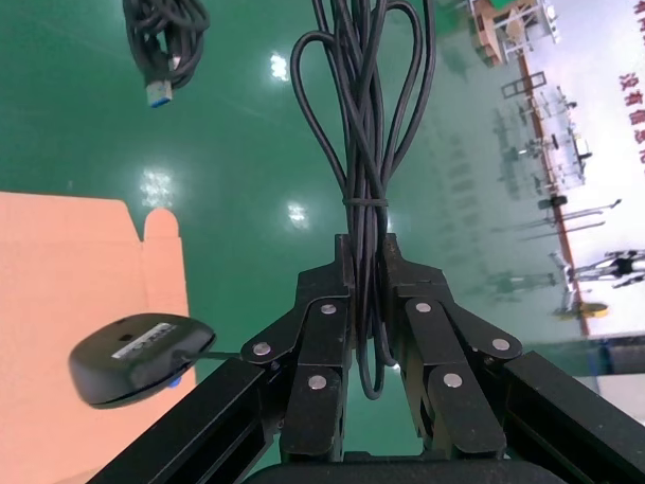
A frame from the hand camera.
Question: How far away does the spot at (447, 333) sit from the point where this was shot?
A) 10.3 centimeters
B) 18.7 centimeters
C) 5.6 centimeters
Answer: A) 10.3 centimeters

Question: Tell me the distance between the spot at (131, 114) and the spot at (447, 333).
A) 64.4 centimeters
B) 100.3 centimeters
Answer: A) 64.4 centimeters

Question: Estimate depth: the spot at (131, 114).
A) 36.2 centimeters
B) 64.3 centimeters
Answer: B) 64.3 centimeters

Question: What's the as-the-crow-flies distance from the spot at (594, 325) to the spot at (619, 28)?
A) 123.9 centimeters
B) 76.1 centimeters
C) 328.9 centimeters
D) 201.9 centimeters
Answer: C) 328.9 centimeters

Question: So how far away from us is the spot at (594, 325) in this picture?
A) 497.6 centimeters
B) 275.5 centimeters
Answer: A) 497.6 centimeters

